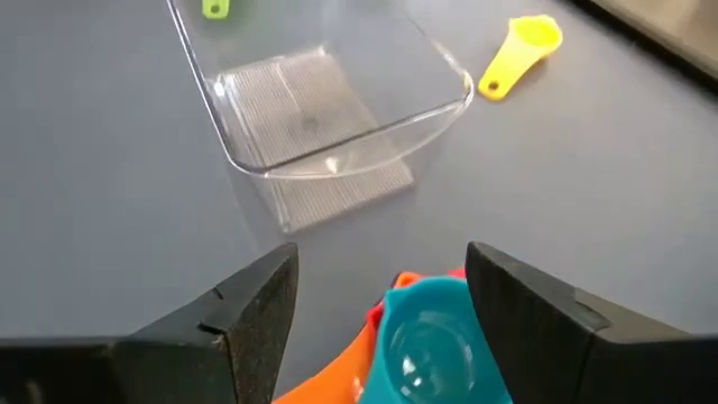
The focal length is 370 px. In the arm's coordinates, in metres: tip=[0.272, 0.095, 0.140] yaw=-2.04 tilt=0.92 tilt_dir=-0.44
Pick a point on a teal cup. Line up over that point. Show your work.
Teal cup: at (434, 368)
Where the gripper would land: (385, 330)
Offset right in the picture ~ 0.025 m
Offset up in the picture ~ -0.016 m
Picture right, in the arm's axes = (cos(yaw), sin(yaw)) = (cos(-2.04), sin(-2.04)) = (-0.452, -0.892)
Picture up, in the arm's axes = (-sin(yaw), cos(yaw)) = (0.892, -0.452)
Move = offset right * picture right + offset up * picture up = 0.025 * (-0.452, -0.892) + (-0.016) * (0.892, -0.452) = (-0.026, -0.015) m
New position = tip + move = (0.272, 0.095) + (-0.026, -0.015) = (0.246, 0.080) m
Length of the move = sqrt((-0.026)**2 + (-0.015)**2) = 0.030 m
Lined up before the move (within 0.02 m)? 0.030 >= 0.02, so no
